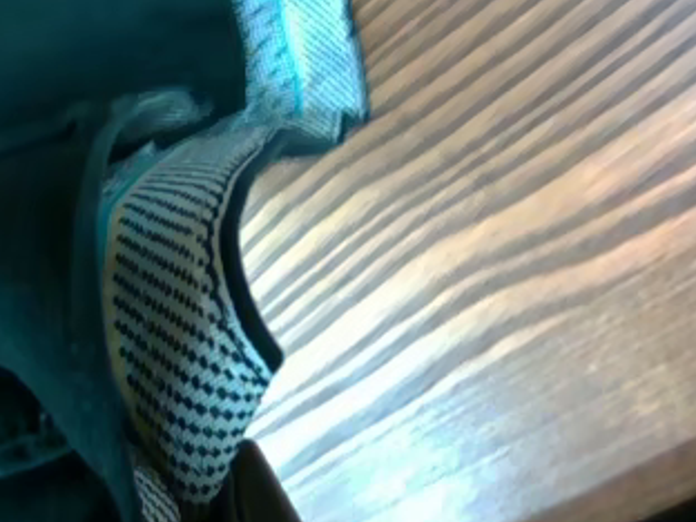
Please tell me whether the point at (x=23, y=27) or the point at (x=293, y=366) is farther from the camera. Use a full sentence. From the camera's viewpoint, the farther of the point at (x=23, y=27) and the point at (x=293, y=366) is the point at (x=293, y=366).
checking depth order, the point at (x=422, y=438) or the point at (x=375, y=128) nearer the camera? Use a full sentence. Comparing how far the point at (x=422, y=438) and the point at (x=375, y=128) are from the camera, the nearer is the point at (x=375, y=128).
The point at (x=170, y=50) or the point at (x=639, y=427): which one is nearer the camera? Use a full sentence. Between the point at (x=639, y=427) and the point at (x=170, y=50), the nearer to the camera turns out to be the point at (x=170, y=50).
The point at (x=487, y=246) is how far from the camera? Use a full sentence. The z-distance from the camera to the point at (x=487, y=246) is 25.5 cm.
